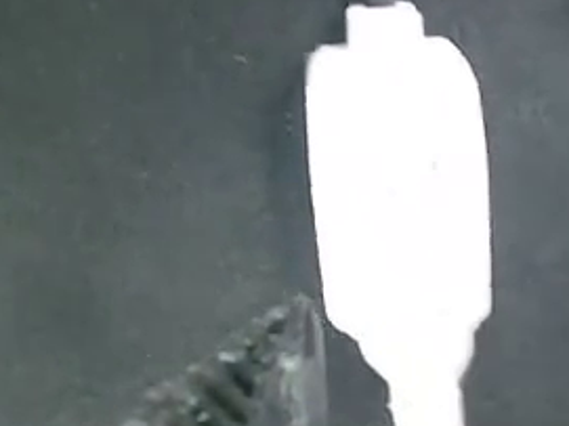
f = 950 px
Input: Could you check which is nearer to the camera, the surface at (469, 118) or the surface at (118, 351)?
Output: Between the surface at (469, 118) and the surface at (118, 351), the one more in the foreground is the surface at (469, 118).
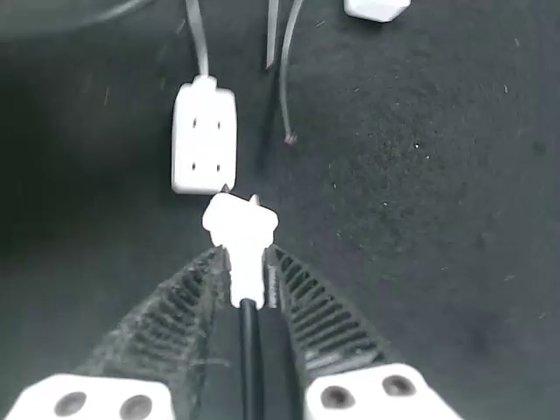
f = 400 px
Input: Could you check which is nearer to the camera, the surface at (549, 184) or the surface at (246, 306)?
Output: Between the surface at (549, 184) and the surface at (246, 306), the one more in the foreground is the surface at (246, 306).
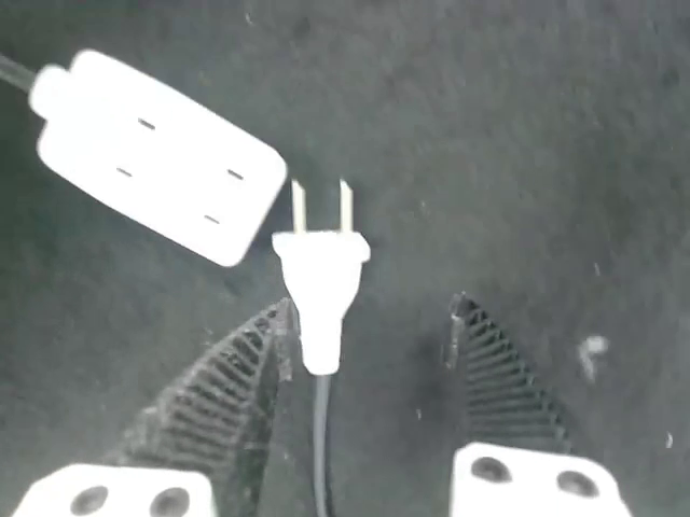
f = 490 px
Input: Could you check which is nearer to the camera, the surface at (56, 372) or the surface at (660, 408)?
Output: Between the surface at (56, 372) and the surface at (660, 408), the one more in the foreground is the surface at (56, 372).
